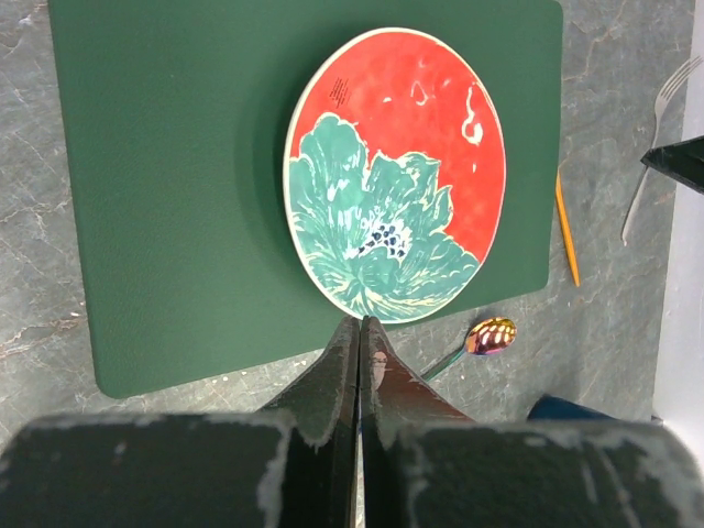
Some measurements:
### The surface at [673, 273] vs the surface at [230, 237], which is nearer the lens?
the surface at [230, 237]

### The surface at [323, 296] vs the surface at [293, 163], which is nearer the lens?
the surface at [293, 163]

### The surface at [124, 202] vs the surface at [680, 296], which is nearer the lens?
the surface at [124, 202]

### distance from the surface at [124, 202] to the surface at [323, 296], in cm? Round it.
15 cm

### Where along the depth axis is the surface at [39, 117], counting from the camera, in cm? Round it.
25 cm

